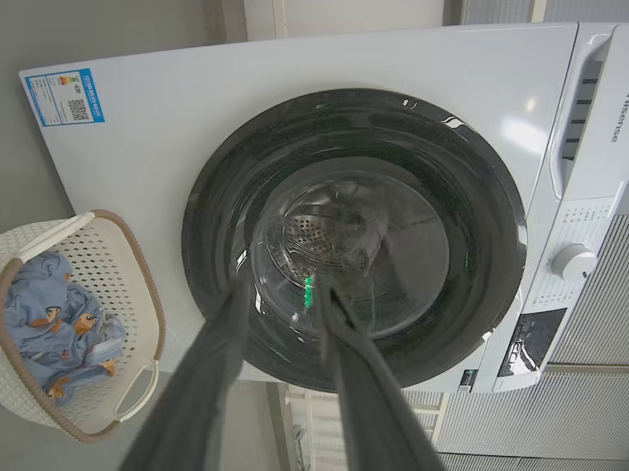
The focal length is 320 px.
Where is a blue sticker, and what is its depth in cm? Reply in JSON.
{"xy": [63, 92], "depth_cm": 40.5}
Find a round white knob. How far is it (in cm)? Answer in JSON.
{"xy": [575, 260], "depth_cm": 41.9}
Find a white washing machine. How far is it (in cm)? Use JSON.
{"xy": [400, 159], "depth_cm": 38.2}
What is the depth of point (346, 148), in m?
0.382
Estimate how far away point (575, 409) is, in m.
1.407
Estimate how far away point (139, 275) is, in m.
0.515
